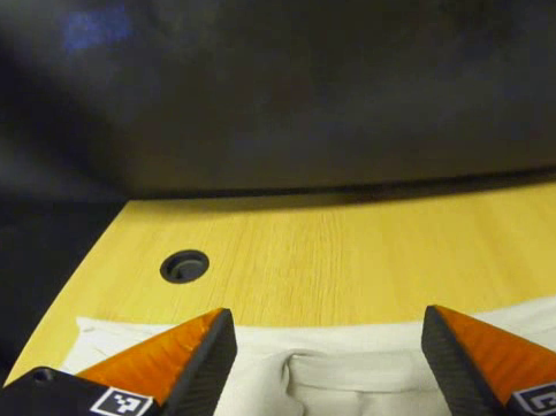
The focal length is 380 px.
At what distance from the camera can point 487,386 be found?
76 millimetres

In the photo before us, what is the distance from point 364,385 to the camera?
20.5 cm

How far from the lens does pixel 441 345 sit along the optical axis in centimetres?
11.2

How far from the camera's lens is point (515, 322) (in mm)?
208

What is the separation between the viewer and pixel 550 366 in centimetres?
7.5

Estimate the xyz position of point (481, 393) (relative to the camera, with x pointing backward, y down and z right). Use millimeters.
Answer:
(-74, 58, 49)

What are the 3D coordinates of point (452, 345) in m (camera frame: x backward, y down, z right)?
(-0.103, 0.053, 0.054)

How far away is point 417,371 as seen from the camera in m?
0.203

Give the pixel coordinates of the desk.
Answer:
[396,253]

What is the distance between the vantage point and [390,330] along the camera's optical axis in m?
0.234

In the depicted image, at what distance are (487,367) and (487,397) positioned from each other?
16 millimetres

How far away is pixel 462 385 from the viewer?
0.086 metres
